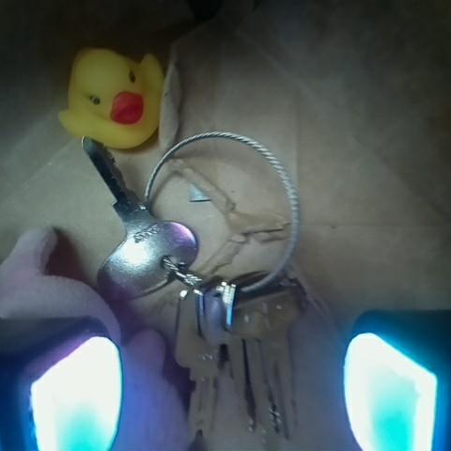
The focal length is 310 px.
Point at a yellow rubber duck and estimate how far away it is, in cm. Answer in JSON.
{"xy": [115, 91], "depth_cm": 8.6}
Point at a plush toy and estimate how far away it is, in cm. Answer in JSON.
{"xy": [163, 417], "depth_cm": 8.7}
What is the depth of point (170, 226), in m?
0.103
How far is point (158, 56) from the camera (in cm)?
10.9
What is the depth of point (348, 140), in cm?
11.2
